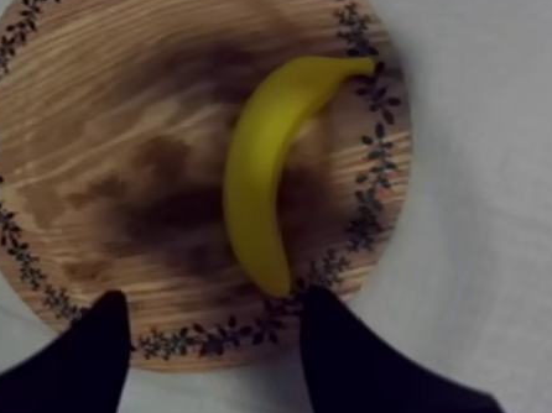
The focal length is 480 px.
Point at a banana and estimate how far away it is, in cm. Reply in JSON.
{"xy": [296, 89], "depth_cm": 25.5}
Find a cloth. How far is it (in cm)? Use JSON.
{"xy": [495, 297], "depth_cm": 27.8}
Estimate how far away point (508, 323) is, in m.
0.28
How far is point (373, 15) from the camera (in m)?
0.27
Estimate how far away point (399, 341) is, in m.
0.29
